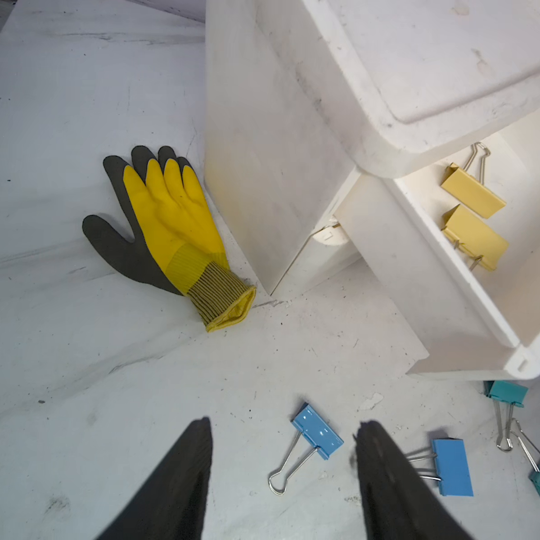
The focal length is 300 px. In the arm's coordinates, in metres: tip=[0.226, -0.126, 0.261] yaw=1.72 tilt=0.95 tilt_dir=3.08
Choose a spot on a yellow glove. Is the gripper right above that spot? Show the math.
Yellow glove: pixel (167, 224)
Spot straight below the gripper: (222, 426)
Offset right in the image: about -0.081 m
Offset up in the image: about 0.191 m
Image right, in the arm's axes = (cos(yaw), sin(yaw)) = (cos(1.72), sin(1.72)) = (-0.149, 0.989)
Image up, in the arm's axes = (-sin(yaw), cos(yaw)) = (-0.989, -0.149)
Move = offset right * image right + offset up * image up = -0.081 * (-0.149, 0.989) + 0.191 * (-0.989, -0.149) = (-0.177, -0.109) m
New position = tip + move = (0.226, -0.126) + (-0.177, -0.109) = (0.049, -0.235) m
Distance to move = sqrt((-0.177)^2 + (-0.109)^2) = 0.208 m
Lined up (within 0.02 m)? 0.208 >= 0.02, so no
